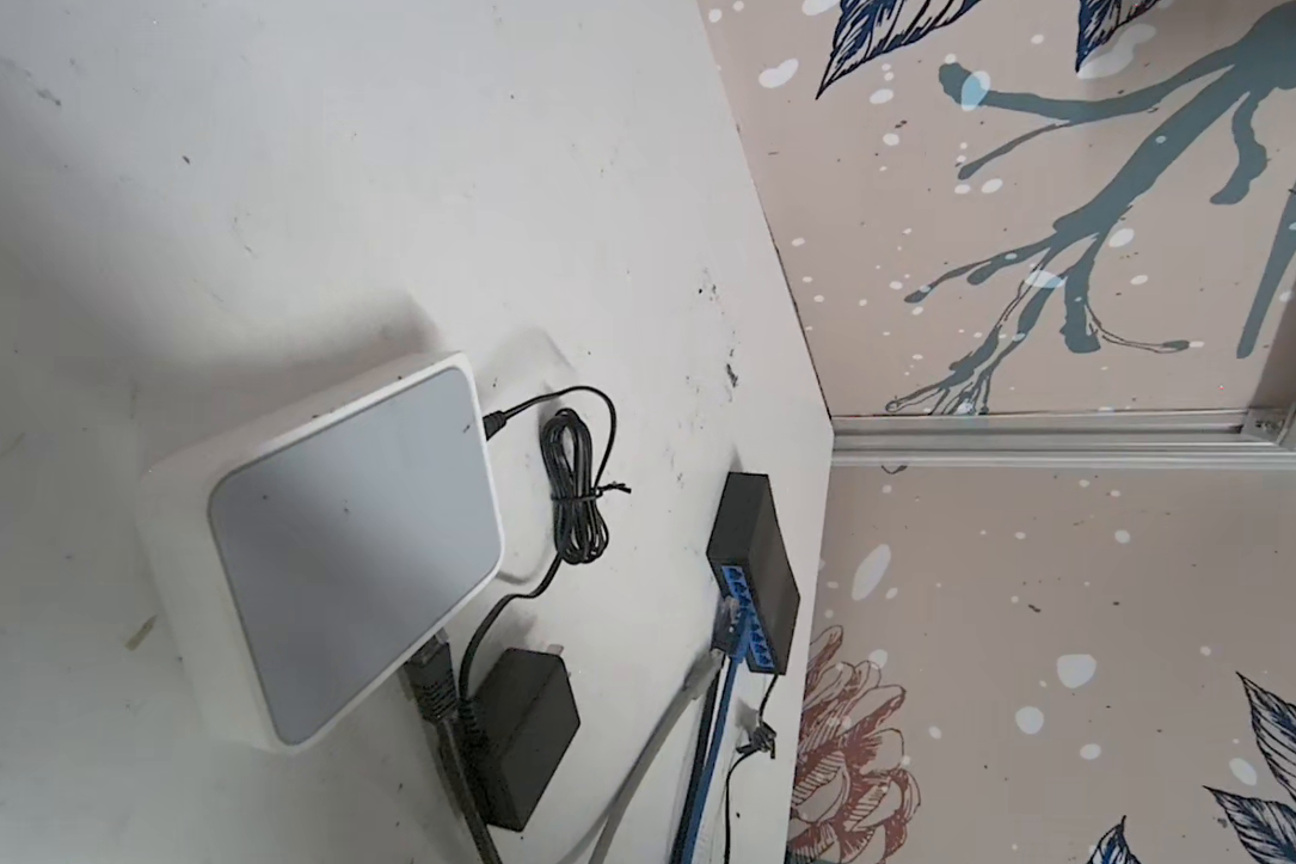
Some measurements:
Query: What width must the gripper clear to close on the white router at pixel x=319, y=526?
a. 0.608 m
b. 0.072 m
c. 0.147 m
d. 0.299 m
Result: b
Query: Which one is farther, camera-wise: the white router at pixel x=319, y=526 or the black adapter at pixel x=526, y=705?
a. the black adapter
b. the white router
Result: a
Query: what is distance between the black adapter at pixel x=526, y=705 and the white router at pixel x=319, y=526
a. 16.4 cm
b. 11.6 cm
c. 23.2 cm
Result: b
